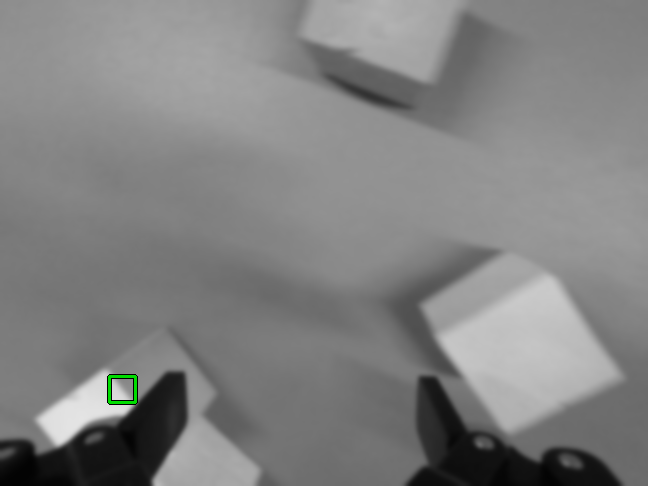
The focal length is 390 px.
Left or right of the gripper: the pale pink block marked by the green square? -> The answer is left.
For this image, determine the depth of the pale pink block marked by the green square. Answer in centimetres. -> About 21.2 centimetres.
